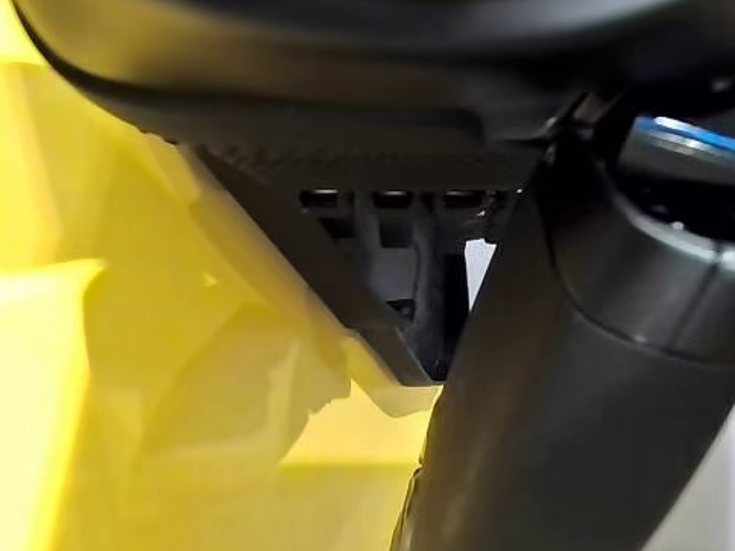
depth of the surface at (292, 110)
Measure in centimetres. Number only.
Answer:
5.7
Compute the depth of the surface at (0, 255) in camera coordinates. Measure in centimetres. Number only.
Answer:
11.4
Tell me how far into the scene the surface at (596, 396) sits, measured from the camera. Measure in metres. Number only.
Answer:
0.055
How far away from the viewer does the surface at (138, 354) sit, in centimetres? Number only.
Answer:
13.7
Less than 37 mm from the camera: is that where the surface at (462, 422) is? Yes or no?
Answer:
No
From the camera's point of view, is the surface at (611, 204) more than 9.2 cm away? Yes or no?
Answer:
No
